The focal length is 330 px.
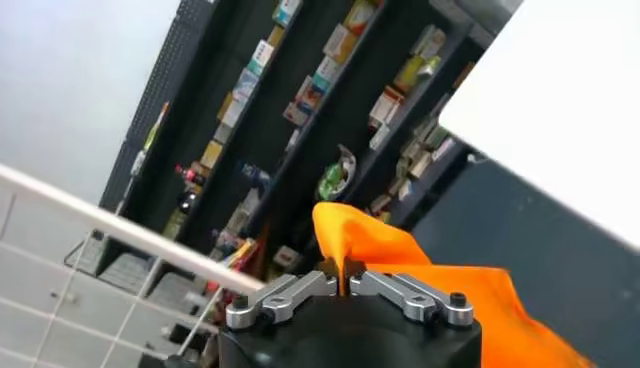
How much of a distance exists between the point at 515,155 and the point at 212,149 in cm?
159.8

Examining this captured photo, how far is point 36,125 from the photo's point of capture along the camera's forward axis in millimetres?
1806

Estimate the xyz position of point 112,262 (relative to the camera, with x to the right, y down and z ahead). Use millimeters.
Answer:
(-1381, 493, 2135)

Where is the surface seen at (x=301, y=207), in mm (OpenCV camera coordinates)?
(-136, 128, 2073)

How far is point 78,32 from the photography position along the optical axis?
5.341 feet

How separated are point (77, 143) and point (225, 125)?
0.909 m

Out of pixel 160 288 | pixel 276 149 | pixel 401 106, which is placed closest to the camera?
pixel 401 106

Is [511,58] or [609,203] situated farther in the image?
[511,58]

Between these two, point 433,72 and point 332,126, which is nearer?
point 433,72

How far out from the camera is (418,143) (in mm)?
1752

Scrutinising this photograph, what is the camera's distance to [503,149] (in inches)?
16.25

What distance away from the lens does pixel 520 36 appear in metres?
0.491

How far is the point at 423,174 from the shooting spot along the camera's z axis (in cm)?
174.4

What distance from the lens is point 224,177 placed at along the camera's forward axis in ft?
6.497

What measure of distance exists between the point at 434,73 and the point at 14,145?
230.9cm

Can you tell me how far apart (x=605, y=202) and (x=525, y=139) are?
5.21 inches

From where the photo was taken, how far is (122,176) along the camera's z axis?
1930 mm
